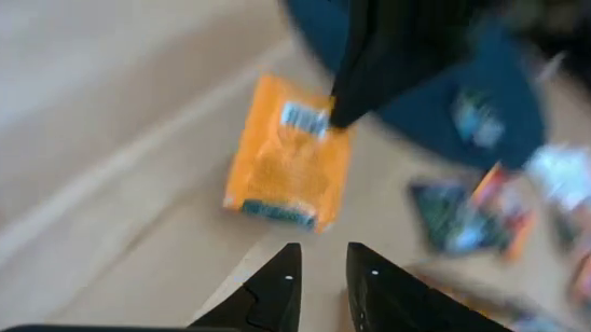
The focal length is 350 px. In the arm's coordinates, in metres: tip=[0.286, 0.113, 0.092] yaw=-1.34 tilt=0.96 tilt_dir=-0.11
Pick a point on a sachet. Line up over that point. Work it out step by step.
Sachet: at (290, 166)
Where the gripper would land: (223, 318)
Error right in the image ≈ 0.017 m
Error up in the image ≈ 0.073 m
Image right, in the arm's axes = (cos(yaw), sin(yaw)) = (cos(-1.34), sin(-1.34)) = (0.229, -0.973)
Image up, in the arm's axes = (-sin(yaw), cos(yaw)) = (0.973, 0.229)
Move = error right · image right + error up · image up = 0.017 · (0.229, -0.973) + 0.073 · (0.973, 0.229) = (0.075, 0.000) m
New position = tip + move = (0.286, 0.113) + (0.075, 0.000) = (0.361, 0.113) m
Distance to move = √(0.075² + 0.000²) = 0.075 m
Lined up already (within 0.02 m)? 0.075 ≥ 0.02, so no
